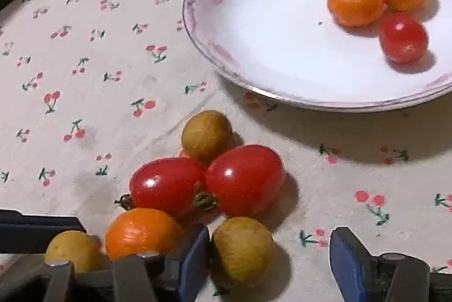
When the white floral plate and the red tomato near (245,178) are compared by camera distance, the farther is the white floral plate.
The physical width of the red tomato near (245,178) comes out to 3.2 centimetres.
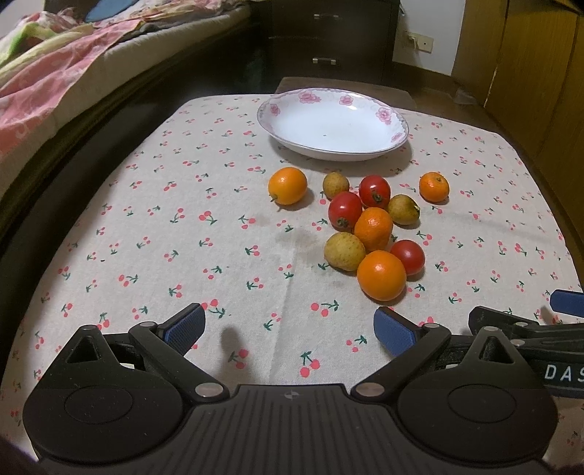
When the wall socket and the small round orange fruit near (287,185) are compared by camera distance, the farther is the wall socket.
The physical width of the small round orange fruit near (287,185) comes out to 3.5 centimetres.
